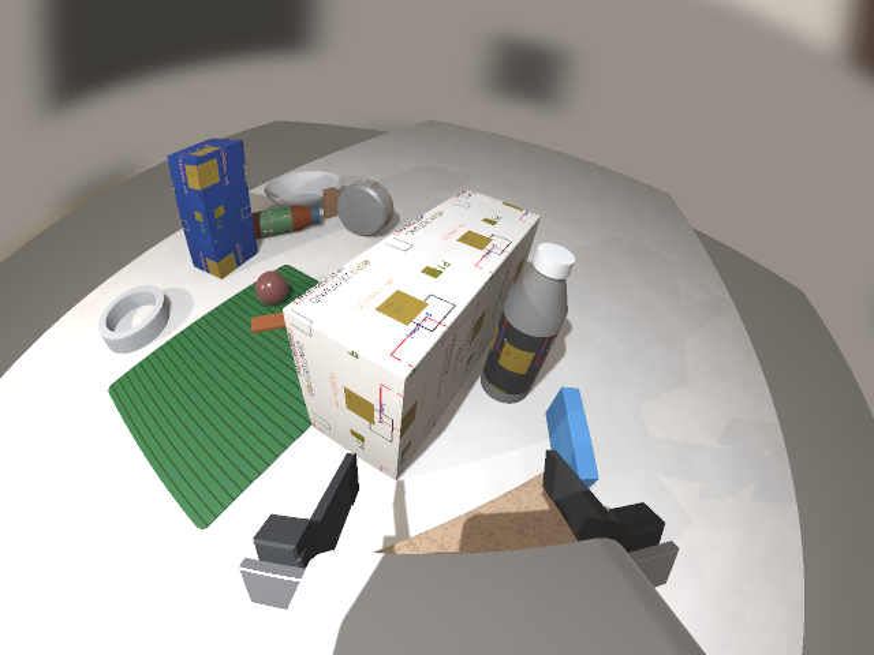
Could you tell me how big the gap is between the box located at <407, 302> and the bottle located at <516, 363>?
1.0 cm

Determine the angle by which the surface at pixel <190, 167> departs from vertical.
1°

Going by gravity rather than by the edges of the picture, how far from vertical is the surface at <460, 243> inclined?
90°

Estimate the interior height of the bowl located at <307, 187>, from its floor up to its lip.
3.5 cm

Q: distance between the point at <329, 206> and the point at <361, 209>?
9.1 cm

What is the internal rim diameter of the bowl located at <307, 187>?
14.6 cm

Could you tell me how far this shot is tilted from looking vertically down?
47°

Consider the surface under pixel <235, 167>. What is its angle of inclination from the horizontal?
90°

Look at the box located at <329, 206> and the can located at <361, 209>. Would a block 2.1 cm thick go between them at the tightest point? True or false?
True

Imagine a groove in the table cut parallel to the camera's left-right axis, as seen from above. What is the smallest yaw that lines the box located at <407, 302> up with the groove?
61°

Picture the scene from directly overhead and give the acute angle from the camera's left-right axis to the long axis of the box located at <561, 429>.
87°

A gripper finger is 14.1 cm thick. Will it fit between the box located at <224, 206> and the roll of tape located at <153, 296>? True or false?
False

